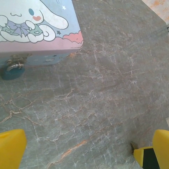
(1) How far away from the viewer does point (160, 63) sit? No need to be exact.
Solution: 53 cm.
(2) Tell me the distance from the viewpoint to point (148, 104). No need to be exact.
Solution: 41 cm.
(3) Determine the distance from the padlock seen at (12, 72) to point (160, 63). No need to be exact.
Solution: 53 cm.
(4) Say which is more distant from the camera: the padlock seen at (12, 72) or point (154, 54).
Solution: Point (154, 54).
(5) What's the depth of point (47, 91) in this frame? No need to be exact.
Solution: 23 cm.
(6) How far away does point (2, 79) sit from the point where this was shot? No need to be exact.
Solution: 19 cm.
